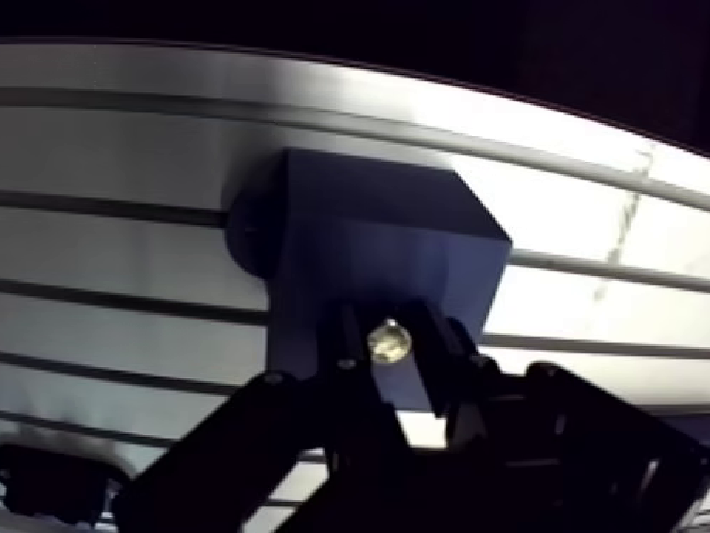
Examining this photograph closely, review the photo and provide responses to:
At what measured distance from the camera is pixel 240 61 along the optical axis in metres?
0.201

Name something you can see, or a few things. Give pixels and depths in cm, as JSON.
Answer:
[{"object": "bolt", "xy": [387, 338], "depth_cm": 17.6}]

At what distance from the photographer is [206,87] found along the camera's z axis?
205 millimetres

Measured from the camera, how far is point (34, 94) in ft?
0.650

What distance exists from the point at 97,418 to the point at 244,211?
165 millimetres

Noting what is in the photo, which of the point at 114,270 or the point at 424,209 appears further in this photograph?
the point at 114,270

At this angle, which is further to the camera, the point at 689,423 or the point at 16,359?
the point at 689,423

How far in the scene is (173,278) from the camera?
245 mm

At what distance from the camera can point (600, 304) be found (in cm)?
28.1

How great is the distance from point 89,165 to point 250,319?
108 mm

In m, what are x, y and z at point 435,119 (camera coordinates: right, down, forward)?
(0.035, -0.061, 0.222)

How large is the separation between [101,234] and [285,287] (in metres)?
0.111

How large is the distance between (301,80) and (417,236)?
85 mm

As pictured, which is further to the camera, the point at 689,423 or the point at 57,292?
the point at 689,423

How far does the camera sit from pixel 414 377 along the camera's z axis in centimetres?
19.4

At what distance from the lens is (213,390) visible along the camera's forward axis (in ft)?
0.933

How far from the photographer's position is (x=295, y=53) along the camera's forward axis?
210mm

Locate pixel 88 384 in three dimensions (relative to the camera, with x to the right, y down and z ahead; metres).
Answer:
(-0.148, 0.067, 0.273)
